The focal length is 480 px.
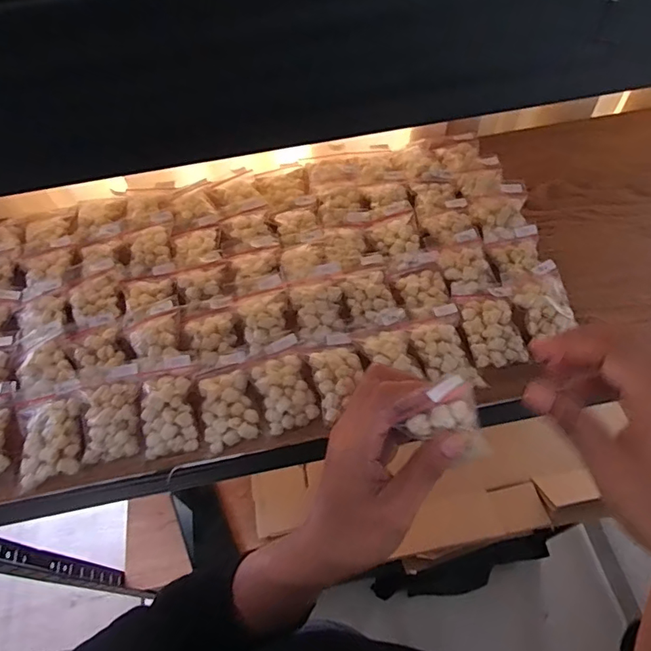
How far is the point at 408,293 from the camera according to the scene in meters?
0.40

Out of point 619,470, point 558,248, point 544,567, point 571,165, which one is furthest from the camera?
point 544,567

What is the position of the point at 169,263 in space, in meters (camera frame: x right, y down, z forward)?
(-0.136, -0.054, 0.420)

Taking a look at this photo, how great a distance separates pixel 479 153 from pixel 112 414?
410 millimetres

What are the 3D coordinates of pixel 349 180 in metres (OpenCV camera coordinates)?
(0.023, -0.140, 0.462)

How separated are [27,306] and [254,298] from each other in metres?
0.19

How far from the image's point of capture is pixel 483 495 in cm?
74.5

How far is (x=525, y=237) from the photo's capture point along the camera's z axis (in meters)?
0.41

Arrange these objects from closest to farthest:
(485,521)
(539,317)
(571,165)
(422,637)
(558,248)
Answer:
(539,317), (558,248), (571,165), (485,521), (422,637)

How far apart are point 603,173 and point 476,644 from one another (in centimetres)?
129.0

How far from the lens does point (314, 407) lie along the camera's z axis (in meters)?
0.35

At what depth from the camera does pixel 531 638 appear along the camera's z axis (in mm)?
1211

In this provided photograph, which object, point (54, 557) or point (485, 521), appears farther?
point (485, 521)

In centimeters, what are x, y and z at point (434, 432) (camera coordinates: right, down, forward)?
(6.3, 6.1, 27.7)

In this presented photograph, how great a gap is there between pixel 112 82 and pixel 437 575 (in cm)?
134.7

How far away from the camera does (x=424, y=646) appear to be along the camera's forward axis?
133.4cm

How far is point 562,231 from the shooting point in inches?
17.32

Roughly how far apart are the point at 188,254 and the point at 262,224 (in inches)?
2.84

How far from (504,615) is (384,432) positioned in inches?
50.76

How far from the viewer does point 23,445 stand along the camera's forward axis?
334 mm

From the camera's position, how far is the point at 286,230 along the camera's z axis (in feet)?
1.42

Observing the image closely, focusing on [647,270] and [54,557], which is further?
[54,557]

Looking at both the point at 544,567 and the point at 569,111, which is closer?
the point at 569,111
